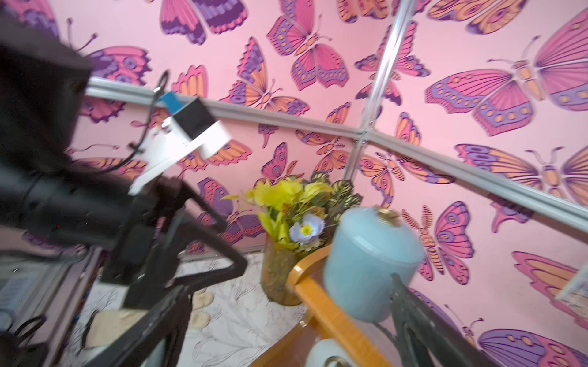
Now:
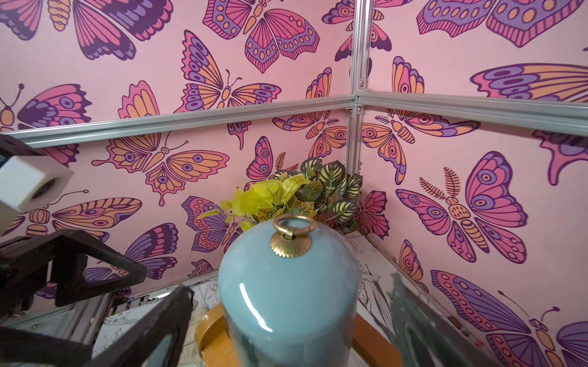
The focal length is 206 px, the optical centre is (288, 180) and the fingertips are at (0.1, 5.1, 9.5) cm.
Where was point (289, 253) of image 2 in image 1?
[391, 224]
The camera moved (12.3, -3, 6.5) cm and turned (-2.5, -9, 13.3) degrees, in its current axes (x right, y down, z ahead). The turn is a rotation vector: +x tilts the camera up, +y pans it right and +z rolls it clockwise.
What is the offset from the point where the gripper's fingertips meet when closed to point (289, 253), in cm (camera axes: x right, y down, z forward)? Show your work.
Match in image 1: (391, 224)
Lens distortion: small
Corrected for the turn = (391, 224) rotated by (2.5, 9, -13.3) degrees = (442, 188)
Disparity in x = 442 - 289 = 153 px
Pixels from centre = 442 - 288 = 154 px
Depth = (focal length * move right - pixels from centre * move ahead) / disparity = (206 * 12.3 - 154 * 6.5) / 153 = (2533.8 - 1001) / 153 = 1532.8 / 153 = 10.0 cm
Right of the camera: about 0.0 cm
Down from the camera: about 3.3 cm
Offset = (right, down, depth) - fingertips = (0.0, 3.3, 10.0) - (0.1, 5.1, 9.5) = (-0.1, -1.8, 0.5) cm
Is that point where the fingertips would close? maybe
